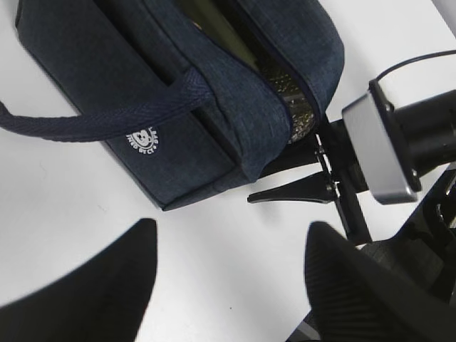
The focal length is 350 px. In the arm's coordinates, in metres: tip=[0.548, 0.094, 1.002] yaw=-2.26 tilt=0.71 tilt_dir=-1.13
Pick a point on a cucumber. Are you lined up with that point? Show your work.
Cucumber: at (214, 25)
Spot straight below the gripper: (142, 253)
Offset right in the picture ≈ 0.033 m
Offset up in the picture ≈ 0.191 m
Picture right, in the arm's axes = (cos(yaw), sin(yaw)) = (cos(-2.26), sin(-2.26)) = (-0.636, -0.772)
Picture up, in the arm's axes = (-sin(yaw), cos(yaw)) = (0.772, -0.636)
Move = offset right × picture right + offset up × picture up = 0.033 × (-0.636, -0.772) + 0.191 × (0.772, -0.636) = (0.126, -0.147) m
Target = tip + move = (0.548, 0.094) + (0.126, -0.147) = (0.674, -0.053) m
Distance to move = √(0.126² + (-0.147)²) = 0.194 m
Lined up (within 0.02 m)? 0.194 ≥ 0.02, so no
